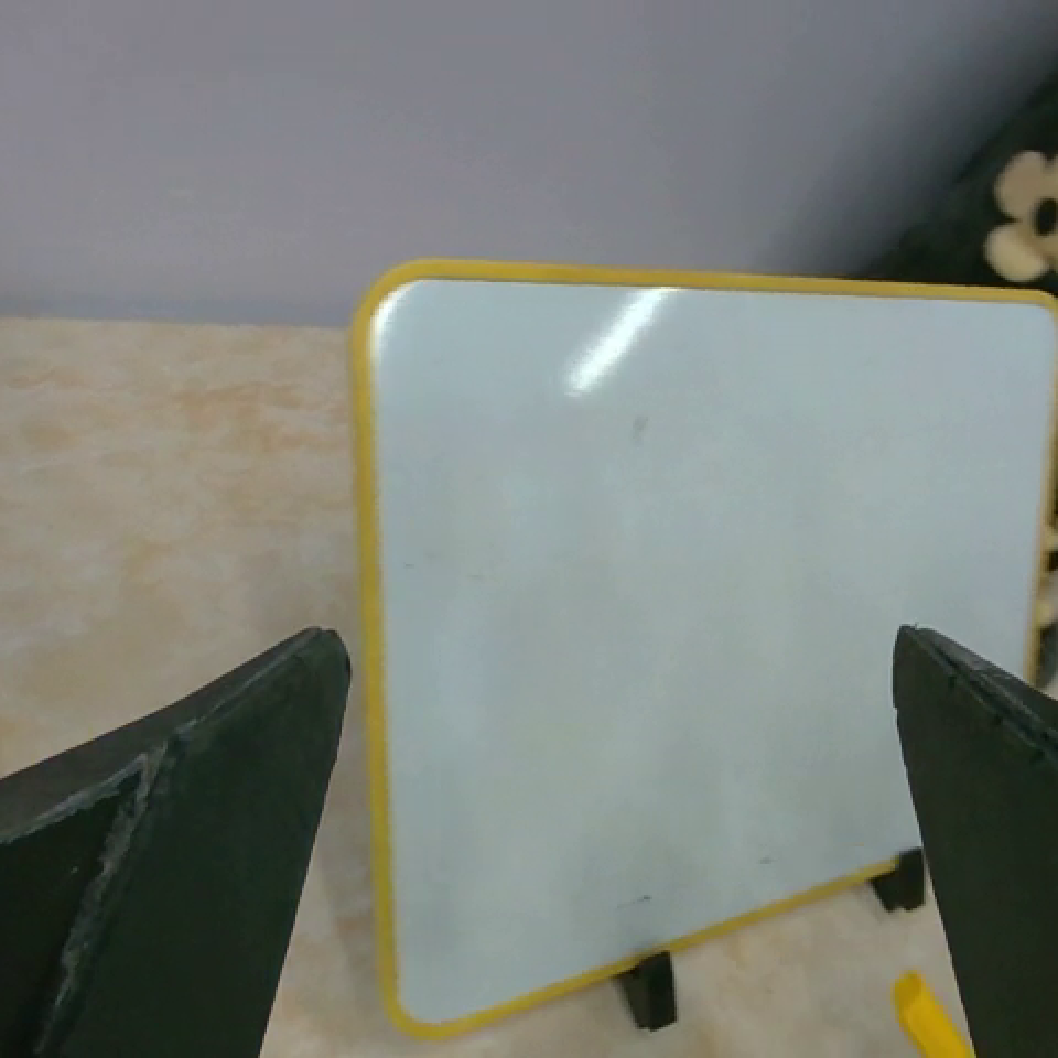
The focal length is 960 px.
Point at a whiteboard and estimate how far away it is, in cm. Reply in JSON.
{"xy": [706, 472], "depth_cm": 36.5}
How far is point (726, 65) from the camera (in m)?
0.686
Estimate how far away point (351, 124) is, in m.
0.603
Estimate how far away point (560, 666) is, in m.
0.349
